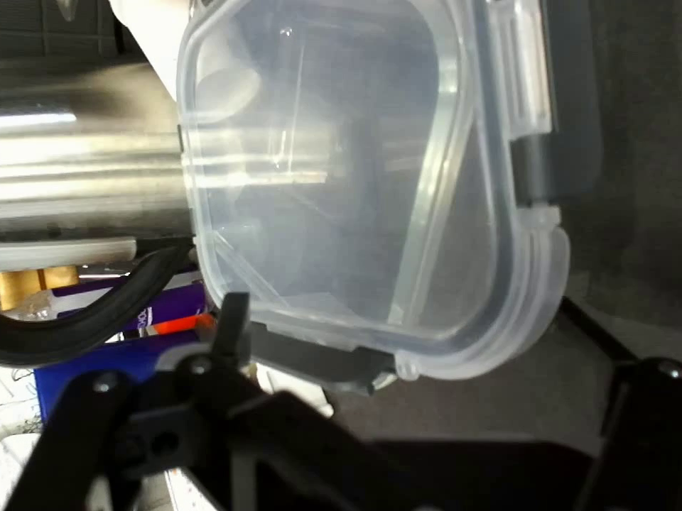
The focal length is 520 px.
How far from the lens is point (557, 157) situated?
0.118m

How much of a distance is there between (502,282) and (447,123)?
0.144 feet

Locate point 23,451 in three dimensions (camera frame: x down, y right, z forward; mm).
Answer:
(351, -567, 891)

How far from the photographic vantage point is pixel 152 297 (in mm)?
387

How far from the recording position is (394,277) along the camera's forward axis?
163 mm

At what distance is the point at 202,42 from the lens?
0.786 ft

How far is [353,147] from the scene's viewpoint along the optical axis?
0.176 meters

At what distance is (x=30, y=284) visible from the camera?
1.326 ft

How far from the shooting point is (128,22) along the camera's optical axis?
1.041ft

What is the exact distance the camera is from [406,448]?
0.311 ft

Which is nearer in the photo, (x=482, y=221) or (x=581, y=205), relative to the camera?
(x=482, y=221)

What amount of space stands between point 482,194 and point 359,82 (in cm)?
6.4

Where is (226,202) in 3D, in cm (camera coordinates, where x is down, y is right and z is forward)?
(-2.6, -5.6, 25.3)

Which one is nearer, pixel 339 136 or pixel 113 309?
pixel 339 136

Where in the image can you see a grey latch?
(317, 355)

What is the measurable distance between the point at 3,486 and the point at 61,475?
3.581 feet

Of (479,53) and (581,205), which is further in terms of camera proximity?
(581,205)

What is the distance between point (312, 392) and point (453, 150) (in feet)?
0.696
